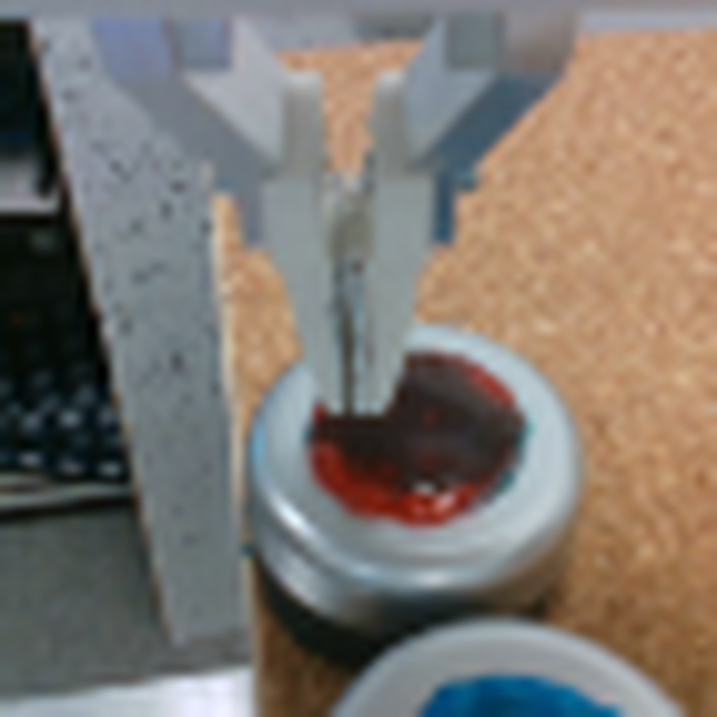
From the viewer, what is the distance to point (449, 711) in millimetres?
162

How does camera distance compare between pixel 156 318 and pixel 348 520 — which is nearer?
pixel 348 520

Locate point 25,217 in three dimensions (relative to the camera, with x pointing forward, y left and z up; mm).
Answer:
(1727, 534, 228)

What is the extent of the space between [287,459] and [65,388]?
5.961ft

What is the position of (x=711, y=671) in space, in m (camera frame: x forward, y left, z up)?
(0.214, -0.071, -0.063)

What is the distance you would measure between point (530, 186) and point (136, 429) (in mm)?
1098

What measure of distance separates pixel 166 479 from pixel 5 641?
47.4 centimetres

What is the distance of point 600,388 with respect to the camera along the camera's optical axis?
0.27 m

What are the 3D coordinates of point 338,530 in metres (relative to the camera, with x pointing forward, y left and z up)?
(0.194, 0.004, -0.031)

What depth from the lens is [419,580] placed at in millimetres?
190

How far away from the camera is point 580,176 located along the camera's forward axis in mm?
327

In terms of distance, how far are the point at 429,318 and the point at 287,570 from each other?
4.01 inches

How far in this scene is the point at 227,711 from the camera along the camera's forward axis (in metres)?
0.66

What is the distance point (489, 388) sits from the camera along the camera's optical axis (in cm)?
20.9

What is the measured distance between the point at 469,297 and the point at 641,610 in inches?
3.98

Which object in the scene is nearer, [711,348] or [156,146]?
[711,348]

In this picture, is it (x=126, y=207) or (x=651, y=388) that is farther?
(x=126, y=207)

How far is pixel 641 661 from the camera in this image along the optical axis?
21.5 cm

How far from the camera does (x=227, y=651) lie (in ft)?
5.48

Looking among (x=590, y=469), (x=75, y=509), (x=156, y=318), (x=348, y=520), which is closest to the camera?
(x=348, y=520)

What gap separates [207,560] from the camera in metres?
1.57

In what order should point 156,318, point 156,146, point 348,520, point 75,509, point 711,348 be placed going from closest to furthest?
point 348,520, point 711,348, point 156,146, point 156,318, point 75,509

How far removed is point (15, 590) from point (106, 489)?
8.37 inches
